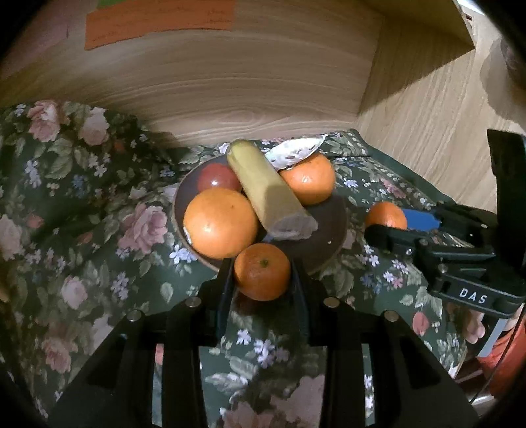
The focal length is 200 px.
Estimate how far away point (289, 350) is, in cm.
13.0
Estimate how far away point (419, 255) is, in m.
0.094
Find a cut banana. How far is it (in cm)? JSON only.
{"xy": [263, 187], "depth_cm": 16.2}
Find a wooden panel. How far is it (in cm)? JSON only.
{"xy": [229, 82], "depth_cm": 25.5}
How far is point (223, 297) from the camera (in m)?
0.084
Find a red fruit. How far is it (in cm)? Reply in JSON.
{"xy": [219, 176], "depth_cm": 19.0}
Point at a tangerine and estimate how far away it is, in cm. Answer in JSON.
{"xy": [262, 271], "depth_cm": 10.1}
